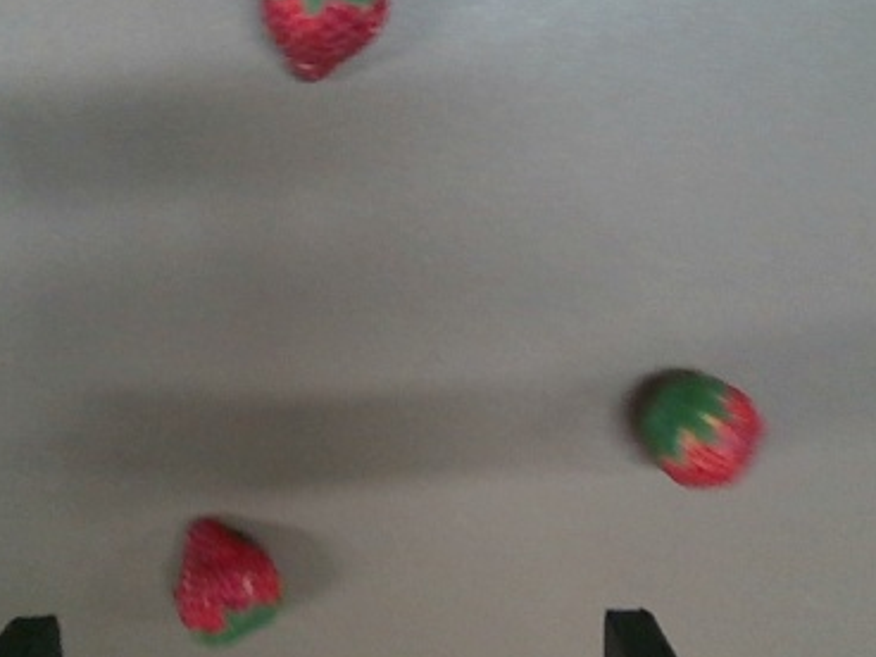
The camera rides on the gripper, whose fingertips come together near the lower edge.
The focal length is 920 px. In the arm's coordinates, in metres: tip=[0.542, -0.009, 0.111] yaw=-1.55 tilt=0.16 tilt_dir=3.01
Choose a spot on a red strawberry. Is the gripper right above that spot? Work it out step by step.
Red strawberry: pixel (701, 424)
Going straight down, the gripper lands at: (365, 391)
Gap right in the picture ≈ 0.093 m
Gap up in the picture ≈ -0.001 m
Picture right, in the arm's axes = (cos(yaw), sin(yaw)) = (cos(-1.55), sin(-1.55)) = (0.021, -1.000)
Picture up, in the arm's axes = (-sin(yaw), cos(yaw)) = (1.000, 0.021)
Move = gap right · picture right + gap up · picture up = 0.093 · (0.021, -1.000) + (-0.001) · (1.000, 0.021) = (0.001, -0.093) m
New position = tip + move = (0.542, -0.009) + (0.001, -0.093) = (0.543, -0.102) m
Length of the move = √(0.001² + (-0.093)²) = 0.093 m
Lined up (within 0.02 m)? 0.093 ≥ 0.02, so no
